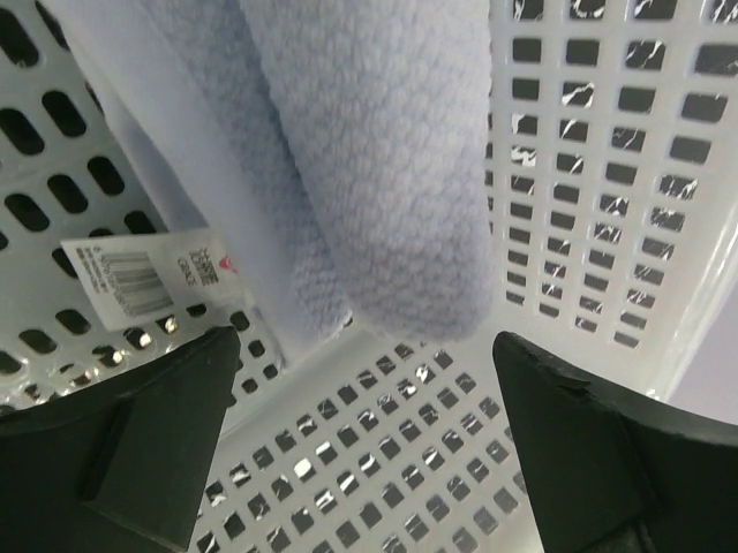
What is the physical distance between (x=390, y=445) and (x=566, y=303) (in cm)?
8.6

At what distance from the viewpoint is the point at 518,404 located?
12.4 cm

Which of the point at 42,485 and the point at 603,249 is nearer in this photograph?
the point at 42,485

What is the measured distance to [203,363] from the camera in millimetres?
118

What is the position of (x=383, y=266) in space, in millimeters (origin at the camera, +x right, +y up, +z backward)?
(3, 3, -105)

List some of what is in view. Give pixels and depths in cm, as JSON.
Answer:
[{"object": "pale blue towel", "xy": [381, 161], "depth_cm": 8.8}, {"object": "barcode label", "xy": [140, 271], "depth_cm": 12.0}]

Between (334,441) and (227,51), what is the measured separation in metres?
0.142

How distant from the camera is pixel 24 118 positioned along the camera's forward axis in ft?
0.317

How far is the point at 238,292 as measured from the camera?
0.447 feet

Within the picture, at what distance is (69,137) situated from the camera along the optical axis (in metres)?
0.102

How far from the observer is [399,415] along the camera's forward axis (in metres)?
0.182

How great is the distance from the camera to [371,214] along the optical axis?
96 mm

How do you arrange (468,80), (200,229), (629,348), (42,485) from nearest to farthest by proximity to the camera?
(42,485) → (468,80) → (200,229) → (629,348)

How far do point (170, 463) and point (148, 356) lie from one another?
0.050 m

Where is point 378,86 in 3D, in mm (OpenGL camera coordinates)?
(1, 34, -79)

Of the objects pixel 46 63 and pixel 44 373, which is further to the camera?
pixel 44 373

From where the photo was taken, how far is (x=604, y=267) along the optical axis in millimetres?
143

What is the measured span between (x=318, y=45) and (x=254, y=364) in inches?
4.85
